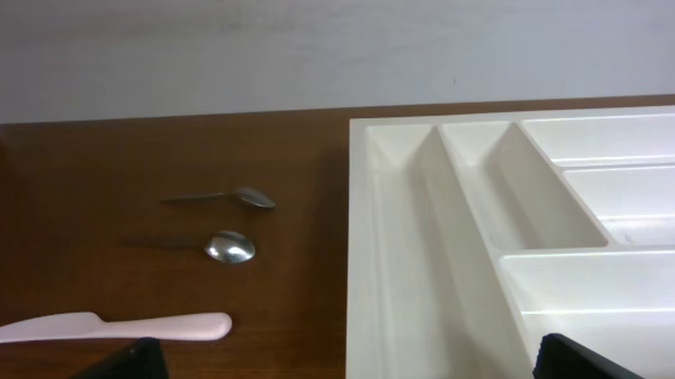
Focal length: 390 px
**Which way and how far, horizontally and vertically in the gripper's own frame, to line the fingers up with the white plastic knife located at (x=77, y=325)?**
198 millimetres left, 120 millimetres down

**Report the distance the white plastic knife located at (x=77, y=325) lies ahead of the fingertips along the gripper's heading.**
~145 millimetres

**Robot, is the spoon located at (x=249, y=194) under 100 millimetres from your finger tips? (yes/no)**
no

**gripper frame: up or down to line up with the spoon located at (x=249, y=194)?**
down

